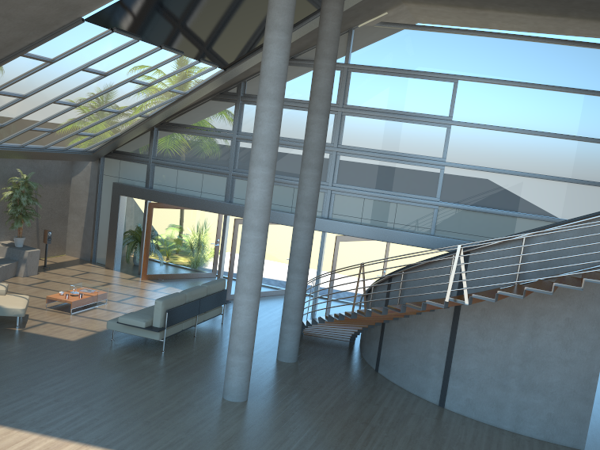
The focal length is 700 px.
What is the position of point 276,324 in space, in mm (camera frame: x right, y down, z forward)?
(-501, 2139, 15043)

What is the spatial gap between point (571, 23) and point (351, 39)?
468cm

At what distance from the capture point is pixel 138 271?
61.6ft

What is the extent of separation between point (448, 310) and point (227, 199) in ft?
24.7

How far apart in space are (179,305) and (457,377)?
5.04 meters

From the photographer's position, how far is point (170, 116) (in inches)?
695

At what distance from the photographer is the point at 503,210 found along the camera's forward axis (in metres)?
15.2

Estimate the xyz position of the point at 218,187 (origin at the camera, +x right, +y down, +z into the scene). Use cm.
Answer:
(-199, -91, 1722)

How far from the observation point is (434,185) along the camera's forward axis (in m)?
15.5

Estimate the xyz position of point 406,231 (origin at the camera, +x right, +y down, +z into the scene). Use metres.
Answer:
(2.35, 0.15, 15.44)

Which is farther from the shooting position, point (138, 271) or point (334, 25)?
point (138, 271)

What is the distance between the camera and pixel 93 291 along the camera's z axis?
14866 mm

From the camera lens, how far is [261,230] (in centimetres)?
1002

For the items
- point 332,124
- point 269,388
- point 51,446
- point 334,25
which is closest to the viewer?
point 51,446

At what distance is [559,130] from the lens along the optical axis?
1489 cm

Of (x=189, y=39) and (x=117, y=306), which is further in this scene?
(x=117, y=306)

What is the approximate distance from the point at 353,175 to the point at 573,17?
18.3 feet

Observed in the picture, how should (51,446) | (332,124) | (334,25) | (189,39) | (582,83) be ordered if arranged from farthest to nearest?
(332,124)
(582,83)
(189,39)
(334,25)
(51,446)

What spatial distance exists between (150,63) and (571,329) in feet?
28.9

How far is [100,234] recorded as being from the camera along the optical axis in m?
19.1

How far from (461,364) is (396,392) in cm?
130

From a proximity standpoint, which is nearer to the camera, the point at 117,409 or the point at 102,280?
the point at 117,409

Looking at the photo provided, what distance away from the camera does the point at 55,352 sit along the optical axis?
11.5 m
